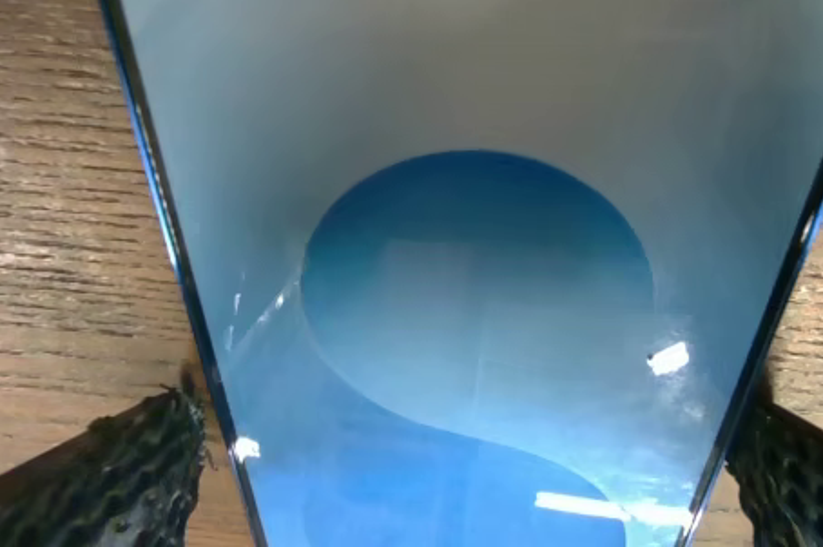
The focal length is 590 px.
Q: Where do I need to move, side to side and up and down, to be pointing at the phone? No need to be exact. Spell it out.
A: zero centimetres right, six centimetres up
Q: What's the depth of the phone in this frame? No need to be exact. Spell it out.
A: six centimetres
